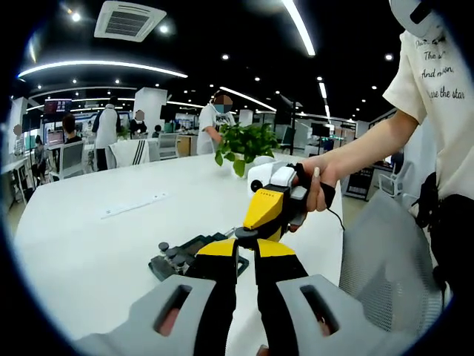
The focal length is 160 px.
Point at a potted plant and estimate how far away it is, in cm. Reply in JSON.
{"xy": [242, 144], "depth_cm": 77.6}
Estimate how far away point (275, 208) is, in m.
0.141
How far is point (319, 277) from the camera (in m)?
0.054
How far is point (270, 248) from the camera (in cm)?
9.2
